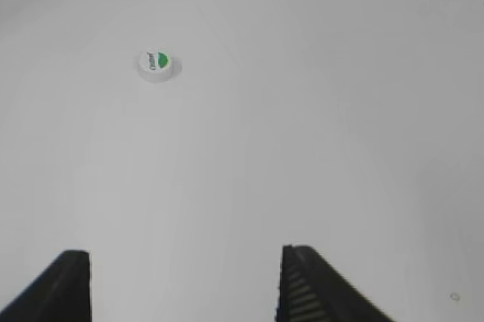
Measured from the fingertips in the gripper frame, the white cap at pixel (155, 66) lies 0.023m to the left, 0.041m down and 0.397m forward.
